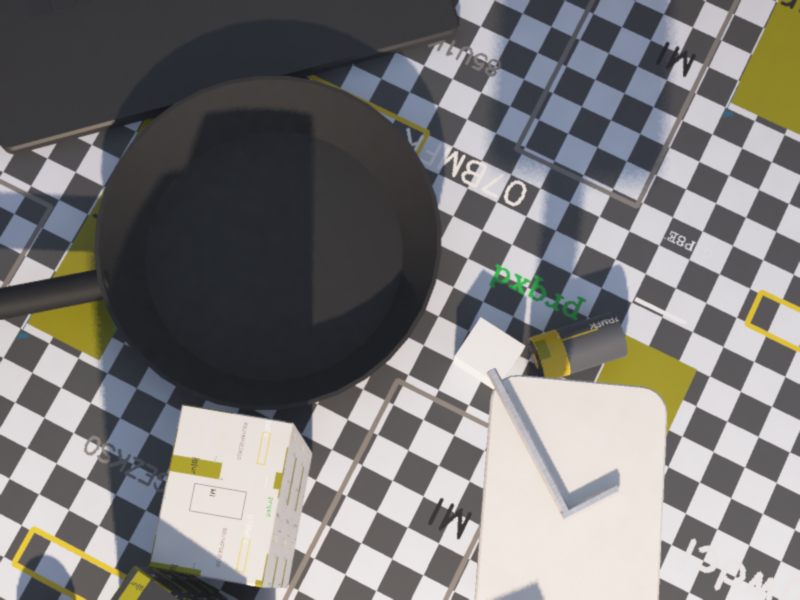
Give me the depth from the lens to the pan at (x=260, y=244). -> 92.4 cm
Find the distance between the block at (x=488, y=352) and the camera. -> 88.2 cm
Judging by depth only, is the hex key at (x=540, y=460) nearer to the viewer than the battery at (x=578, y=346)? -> Yes
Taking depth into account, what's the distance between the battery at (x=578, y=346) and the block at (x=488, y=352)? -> 6.2 cm
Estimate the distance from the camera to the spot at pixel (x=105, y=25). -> 95.4 cm
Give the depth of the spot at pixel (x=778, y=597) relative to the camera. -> 87.2 cm
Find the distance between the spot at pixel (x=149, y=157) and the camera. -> 91.1 cm
